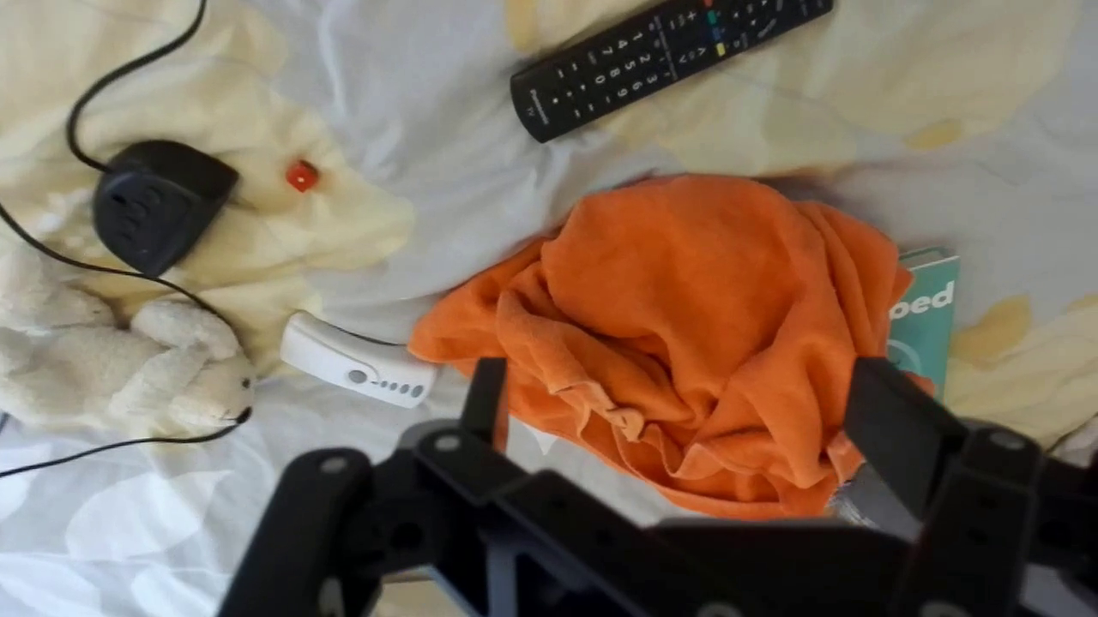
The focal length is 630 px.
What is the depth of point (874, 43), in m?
0.422
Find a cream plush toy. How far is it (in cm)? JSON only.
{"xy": [154, 380], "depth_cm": 47.9}
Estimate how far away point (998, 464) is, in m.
0.108
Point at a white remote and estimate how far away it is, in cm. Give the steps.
Pixel: (375, 369)
Opposite edges: (283, 335), (431, 387)
Apparent span = √((431 − 283)² + (387 − 335)²) = 157 px
Real span ≈ 12.7 cm
Depth = focal length × real span ÷ apparent span = 630 × 12.7 ÷ 157 = 51.0 cm
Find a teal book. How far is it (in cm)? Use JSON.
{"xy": [920, 315], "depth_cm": 55.1}
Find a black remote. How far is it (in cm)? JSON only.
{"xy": [688, 32], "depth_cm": 40.2}
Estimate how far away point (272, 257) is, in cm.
48.0
